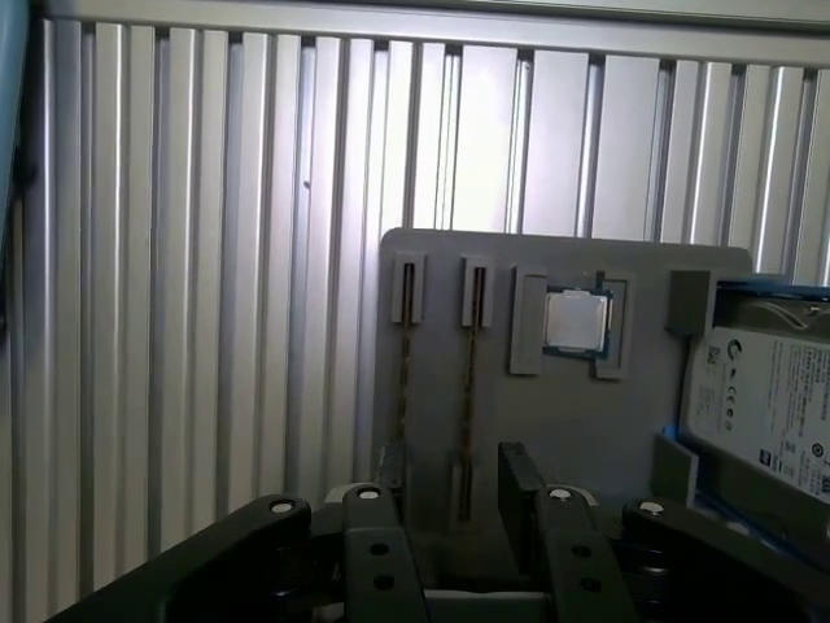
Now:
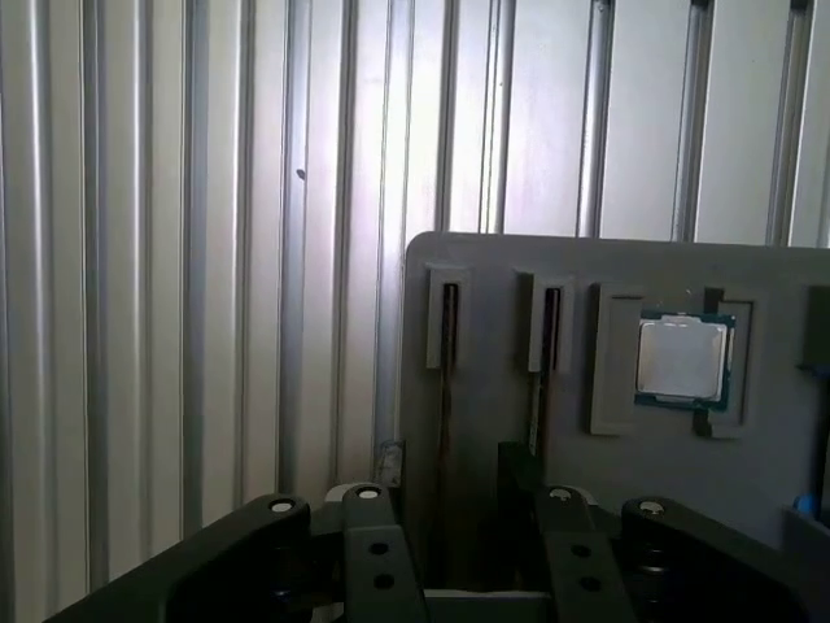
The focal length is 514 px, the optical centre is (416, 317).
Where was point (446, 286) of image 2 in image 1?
[406, 265]
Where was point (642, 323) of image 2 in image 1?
[549, 295]
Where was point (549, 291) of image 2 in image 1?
[477, 269]
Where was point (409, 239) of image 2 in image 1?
[383, 234]
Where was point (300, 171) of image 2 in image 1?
[306, 183]
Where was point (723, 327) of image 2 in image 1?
[604, 298]
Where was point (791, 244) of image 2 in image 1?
[662, 240]
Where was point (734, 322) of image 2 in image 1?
[612, 295]
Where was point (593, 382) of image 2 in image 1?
[512, 336]
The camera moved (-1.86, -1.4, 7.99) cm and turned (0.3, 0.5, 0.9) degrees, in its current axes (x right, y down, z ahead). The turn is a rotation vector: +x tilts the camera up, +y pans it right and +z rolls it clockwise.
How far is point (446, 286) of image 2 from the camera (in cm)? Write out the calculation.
In image 1: (406, 265)
Lens distortion: small
Without the rotation = (406, 265) rotated by (-0.3, -0.5, -0.9) degrees = (401, 268)
Parallax in x = 401 - 446 = -45 px
Pixels from centre = 401 - 416 = -15 px
Depth = (focal length * move right - pixels from centre * move ahead) / parallax = (514 * (-1.86) - (-15) * 7.99) / (-45) = (-956.04 - (-119.85)) / (-45) = -836.19 / (-45) = 18.6 cm
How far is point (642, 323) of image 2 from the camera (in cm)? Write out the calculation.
In image 1: (549, 295)
Lens distortion: small
Without the rotation = (549, 295) rotated by (-0.3, -0.5, -0.9) degrees = (544, 296)
Parallax in x = 544 - 642 = -98 px
Pixels from centre = 544 - 416 = 128 px
Depth = (focal length * move right - pixels from centre * move ahead) / parallax = (514 * (-1.86) - 128 * 7.99) / (-98) = (-956.04 - 1022.72) / (-98) = -1978.76 / (-98) = 20.2 cm
